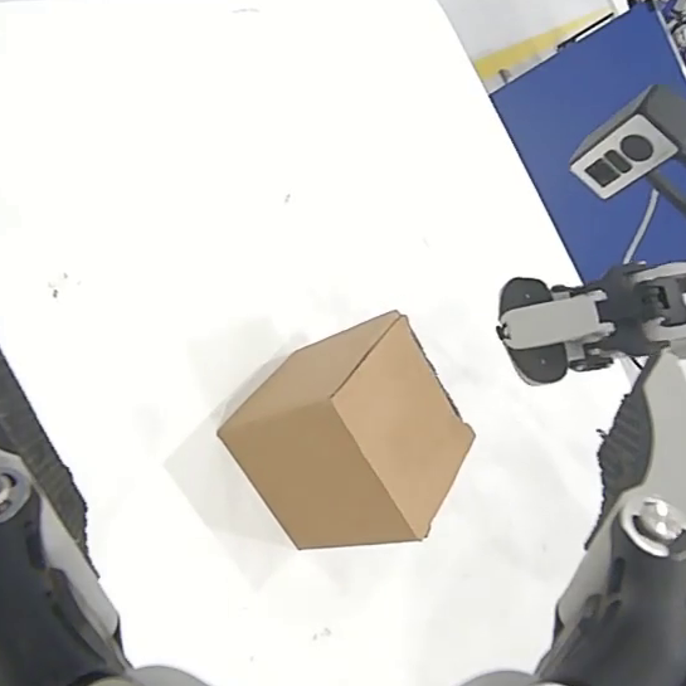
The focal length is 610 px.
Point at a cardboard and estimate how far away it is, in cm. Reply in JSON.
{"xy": [351, 442], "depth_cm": 26.5}
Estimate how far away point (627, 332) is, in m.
0.300
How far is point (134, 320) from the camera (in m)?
0.287
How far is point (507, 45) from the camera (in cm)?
310.6
